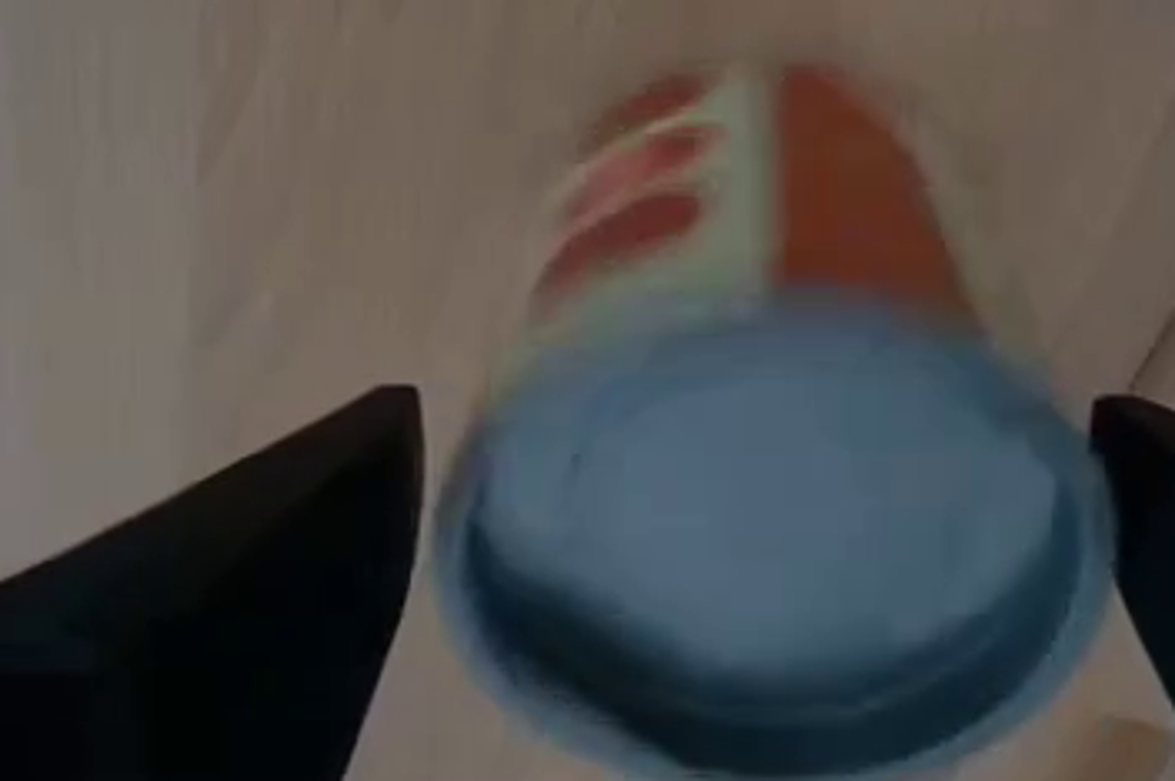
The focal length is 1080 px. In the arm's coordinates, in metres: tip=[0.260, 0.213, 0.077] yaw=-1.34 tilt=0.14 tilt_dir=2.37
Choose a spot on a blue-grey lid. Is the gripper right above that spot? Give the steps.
Blue-grey lid: at (759, 525)
Spot straight below the gripper: (785, 453)
Offset right in the picture ~ -0.002 m
Offset up in the picture ~ -0.004 m
Picture right, in the arm's axes = (cos(yaw), sin(yaw)) = (cos(-1.34), sin(-1.34)) = (0.229, -0.973)
Picture up, in the arm's axes = (-sin(yaw), cos(yaw)) = (0.973, 0.229)
Move = offset right * picture right + offset up * picture up = -0.002 * (0.229, -0.973) + (-0.004) * (0.973, 0.229) = (-0.004, 0.001) m
Goal = tip + move = (0.260, 0.213) + (-0.004, 0.001) = (0.256, 0.214) m
Distance to move = sqrt((-0.004)**2 + 0.001**2) = 0.004 m
Lined up (within 0.02 m)? 0.004 < 0.02, so yes
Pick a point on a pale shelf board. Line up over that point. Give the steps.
Pale shelf board: at (111, 51)
Spot straight below the gripper: (785, 453)
Offset right in the picture ~ -0.093 m
Offset up in the picture ~ 0.030 m
Picture right, in the arm's axes = (cos(yaw), sin(yaw)) = (cos(-1.34), sin(-1.34)) = (0.229, -0.973)
Picture up, in the arm's axes = (-sin(yaw), cos(yaw)) = (0.973, 0.229)
Move = offset right * picture right + offset up * picture up = -0.093 * (0.229, -0.973) + 0.030 * (0.973, 0.229) = (0.008, 0.097) m
Goal = tip + move = (0.260, 0.213) + (0.008, 0.097) = (0.268, 0.310) m
Distance to move = sqrt(0.008**2 + 0.097**2) = 0.097 m
Lined up before moving (within 0.02 m)? 0.097 >= 0.02, so no
